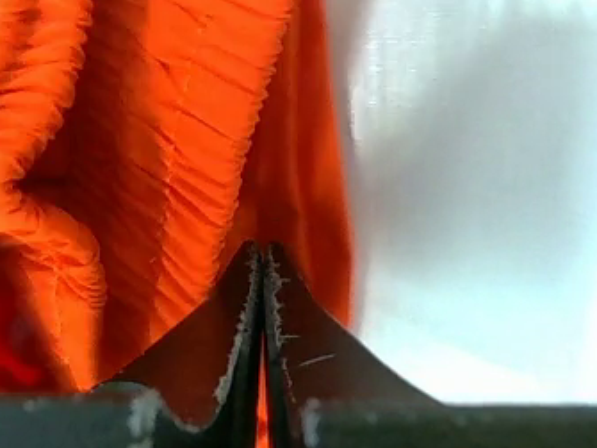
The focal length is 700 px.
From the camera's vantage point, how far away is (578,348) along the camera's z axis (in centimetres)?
14.3

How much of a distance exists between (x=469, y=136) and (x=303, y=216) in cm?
3.6

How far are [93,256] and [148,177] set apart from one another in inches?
0.67

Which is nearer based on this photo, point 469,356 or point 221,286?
point 221,286

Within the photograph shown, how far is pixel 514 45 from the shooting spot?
12.4 centimetres

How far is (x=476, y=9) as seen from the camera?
12.3 centimetres

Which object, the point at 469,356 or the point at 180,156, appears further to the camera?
the point at 469,356

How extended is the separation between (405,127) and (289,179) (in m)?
0.026

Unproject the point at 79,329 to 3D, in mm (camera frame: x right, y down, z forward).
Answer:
(-39, 19, 123)

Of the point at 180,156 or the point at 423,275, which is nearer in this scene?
the point at 180,156

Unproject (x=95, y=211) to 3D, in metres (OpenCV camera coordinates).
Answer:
(-0.036, -0.003, 0.122)

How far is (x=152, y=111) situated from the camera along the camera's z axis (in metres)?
0.115

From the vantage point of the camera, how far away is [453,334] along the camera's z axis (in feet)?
0.507

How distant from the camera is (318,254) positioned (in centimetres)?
13.9

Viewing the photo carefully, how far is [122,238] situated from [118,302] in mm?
12

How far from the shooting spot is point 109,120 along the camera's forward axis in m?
0.119

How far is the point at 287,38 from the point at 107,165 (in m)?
0.040

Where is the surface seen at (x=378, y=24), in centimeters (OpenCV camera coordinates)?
(1.5, -3.8, 12.9)

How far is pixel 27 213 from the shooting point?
0.363 ft

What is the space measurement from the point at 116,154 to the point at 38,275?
26 millimetres

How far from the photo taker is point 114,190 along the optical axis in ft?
0.397
